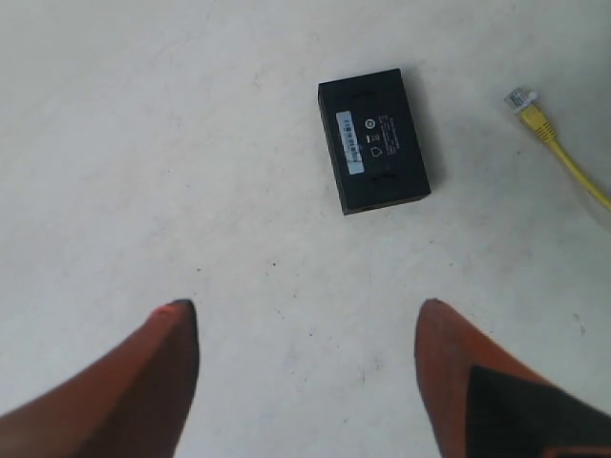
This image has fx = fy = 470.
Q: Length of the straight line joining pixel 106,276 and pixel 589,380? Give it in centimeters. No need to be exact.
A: 30
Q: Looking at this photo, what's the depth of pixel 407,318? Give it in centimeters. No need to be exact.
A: 29
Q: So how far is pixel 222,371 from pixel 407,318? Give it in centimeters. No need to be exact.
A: 12
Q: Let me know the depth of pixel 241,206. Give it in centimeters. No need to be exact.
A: 30
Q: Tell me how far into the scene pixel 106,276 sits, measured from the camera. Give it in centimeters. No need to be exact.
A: 29
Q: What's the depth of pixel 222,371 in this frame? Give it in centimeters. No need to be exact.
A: 29
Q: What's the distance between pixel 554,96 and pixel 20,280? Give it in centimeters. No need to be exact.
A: 36
